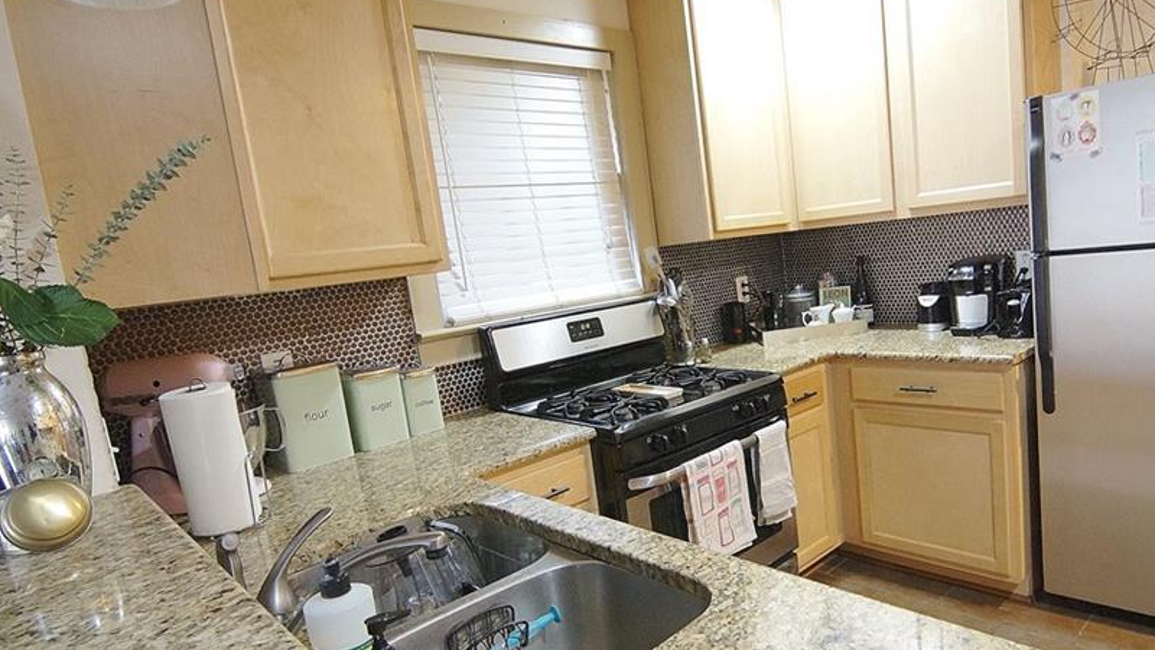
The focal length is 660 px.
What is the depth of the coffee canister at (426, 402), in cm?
195.0
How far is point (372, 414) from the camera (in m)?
1.806
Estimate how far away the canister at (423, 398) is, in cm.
195.0
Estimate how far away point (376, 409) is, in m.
1.806
